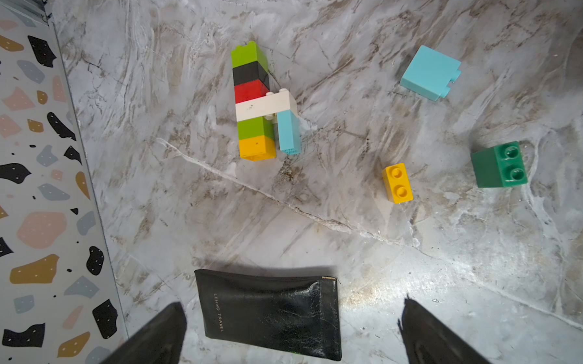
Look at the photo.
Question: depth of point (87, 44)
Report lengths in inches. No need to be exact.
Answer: Approximately 15 inches.

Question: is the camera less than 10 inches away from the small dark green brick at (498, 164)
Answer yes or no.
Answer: Yes.

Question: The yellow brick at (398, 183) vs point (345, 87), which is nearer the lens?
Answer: The yellow brick at (398, 183).

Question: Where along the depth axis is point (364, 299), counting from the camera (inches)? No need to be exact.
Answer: Approximately 9 inches.

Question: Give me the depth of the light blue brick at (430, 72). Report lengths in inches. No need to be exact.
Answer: Approximately 8 inches.

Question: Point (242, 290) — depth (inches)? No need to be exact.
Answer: Approximately 10 inches.

